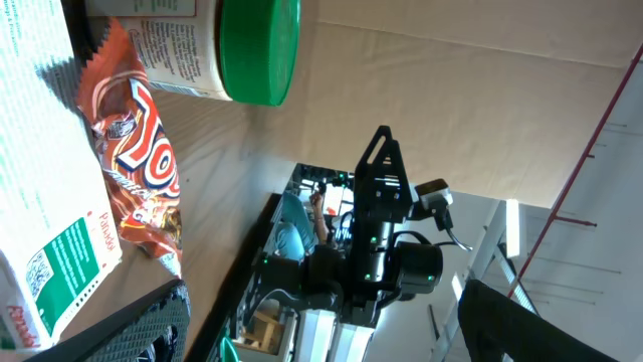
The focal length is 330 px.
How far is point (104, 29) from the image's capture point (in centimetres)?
14.1

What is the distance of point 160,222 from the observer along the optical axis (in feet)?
0.653

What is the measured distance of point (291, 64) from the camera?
0.182 meters

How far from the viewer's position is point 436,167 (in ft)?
3.105

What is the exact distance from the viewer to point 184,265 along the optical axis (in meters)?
0.300

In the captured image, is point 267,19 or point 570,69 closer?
point 267,19

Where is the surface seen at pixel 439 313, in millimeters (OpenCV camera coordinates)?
(1489, 1700, 4188)

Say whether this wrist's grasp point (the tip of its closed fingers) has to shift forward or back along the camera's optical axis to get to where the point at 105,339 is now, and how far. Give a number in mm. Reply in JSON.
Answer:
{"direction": "back", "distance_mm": 34}

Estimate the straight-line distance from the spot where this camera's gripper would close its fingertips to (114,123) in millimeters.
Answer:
103

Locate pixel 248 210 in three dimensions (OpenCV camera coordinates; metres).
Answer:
(-0.117, 0.045, 0.506)

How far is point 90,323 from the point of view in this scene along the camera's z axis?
0.186 metres

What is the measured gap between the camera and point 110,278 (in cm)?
19.7

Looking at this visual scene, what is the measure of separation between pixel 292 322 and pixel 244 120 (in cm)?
32.2

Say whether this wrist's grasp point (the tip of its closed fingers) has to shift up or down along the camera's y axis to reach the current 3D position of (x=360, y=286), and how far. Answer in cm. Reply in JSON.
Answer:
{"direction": "down", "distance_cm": 11.2}

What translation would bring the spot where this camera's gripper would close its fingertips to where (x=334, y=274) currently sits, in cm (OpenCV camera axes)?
(1.5, 9.8, 37.0)

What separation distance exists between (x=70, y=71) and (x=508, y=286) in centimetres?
425.6

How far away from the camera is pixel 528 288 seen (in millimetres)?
3414

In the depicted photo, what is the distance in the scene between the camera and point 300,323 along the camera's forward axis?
515 mm

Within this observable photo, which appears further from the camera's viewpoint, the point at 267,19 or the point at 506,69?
the point at 506,69

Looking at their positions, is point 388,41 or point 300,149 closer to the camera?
point 388,41

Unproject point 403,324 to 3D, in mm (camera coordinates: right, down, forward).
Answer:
(1026, 1847, 4202)

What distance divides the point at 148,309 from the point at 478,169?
3.253ft

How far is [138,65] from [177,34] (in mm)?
21

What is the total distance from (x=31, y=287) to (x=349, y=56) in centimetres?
82.2

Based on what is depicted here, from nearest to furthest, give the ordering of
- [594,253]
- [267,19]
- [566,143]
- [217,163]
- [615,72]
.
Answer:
[267,19] → [217,163] → [615,72] → [566,143] → [594,253]

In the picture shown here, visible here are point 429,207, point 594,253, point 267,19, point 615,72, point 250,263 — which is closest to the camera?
point 267,19
